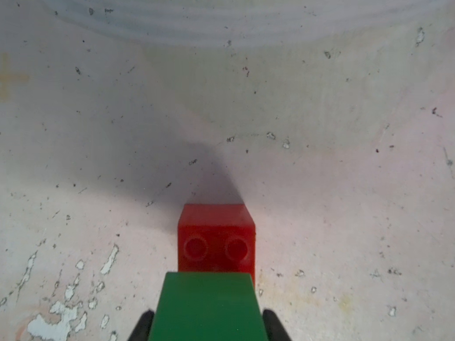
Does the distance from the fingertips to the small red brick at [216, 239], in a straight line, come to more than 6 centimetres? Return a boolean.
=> False
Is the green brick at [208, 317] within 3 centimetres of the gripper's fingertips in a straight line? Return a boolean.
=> True
